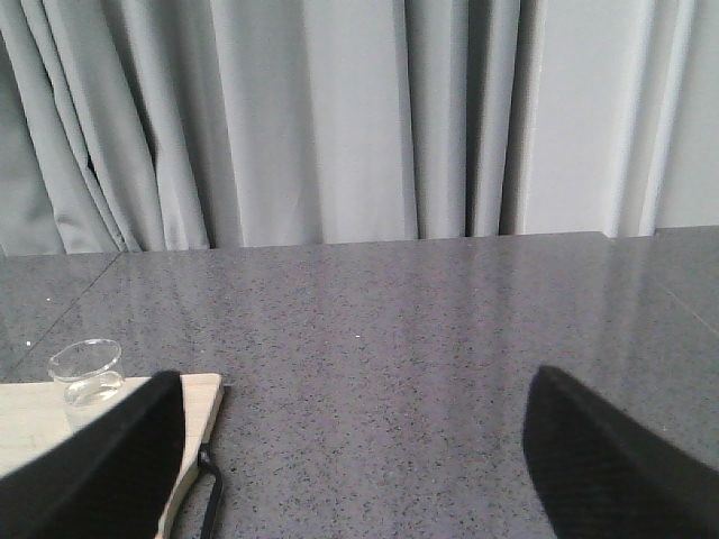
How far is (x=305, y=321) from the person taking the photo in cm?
58.3

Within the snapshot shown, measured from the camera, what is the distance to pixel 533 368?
0.494 meters

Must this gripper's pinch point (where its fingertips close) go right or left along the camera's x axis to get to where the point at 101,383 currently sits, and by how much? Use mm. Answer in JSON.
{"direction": "left", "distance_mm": 187}

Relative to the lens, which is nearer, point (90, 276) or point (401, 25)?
point (401, 25)

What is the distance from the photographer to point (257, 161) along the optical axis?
722 mm

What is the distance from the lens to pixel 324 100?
0.705 meters

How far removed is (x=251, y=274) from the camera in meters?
0.693

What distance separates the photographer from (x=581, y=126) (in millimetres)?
711

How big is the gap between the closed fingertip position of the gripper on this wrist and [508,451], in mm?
326

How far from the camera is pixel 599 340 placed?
0.530m

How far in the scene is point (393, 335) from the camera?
0.553 m

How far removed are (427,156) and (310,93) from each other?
0.568 ft

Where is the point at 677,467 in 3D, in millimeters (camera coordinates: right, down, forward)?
(44, 29, 77)

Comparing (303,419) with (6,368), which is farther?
(6,368)

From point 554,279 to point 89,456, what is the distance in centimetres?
62.8

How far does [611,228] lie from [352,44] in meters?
0.425

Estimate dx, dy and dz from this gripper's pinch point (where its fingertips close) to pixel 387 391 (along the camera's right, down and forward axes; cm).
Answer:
(1.9, 8.3, 35.6)

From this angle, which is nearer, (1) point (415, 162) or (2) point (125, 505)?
(2) point (125, 505)

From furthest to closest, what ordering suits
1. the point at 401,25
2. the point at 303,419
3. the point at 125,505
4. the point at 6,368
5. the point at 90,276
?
the point at 90,276
the point at 401,25
the point at 6,368
the point at 303,419
the point at 125,505

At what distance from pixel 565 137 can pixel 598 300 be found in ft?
0.769

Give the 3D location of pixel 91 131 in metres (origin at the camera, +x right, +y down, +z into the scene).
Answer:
(-0.339, -0.156, 0.691)

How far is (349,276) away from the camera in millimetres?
675

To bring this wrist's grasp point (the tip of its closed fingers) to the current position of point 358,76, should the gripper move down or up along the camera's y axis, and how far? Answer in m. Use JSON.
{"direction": "up", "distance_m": 0.257}

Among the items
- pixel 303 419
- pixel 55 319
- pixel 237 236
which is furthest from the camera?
pixel 237 236

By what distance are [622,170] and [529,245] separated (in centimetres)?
15.2

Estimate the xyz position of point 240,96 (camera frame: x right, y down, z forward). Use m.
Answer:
(-0.152, -0.199, 0.682)

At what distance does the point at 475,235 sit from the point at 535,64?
0.235 m
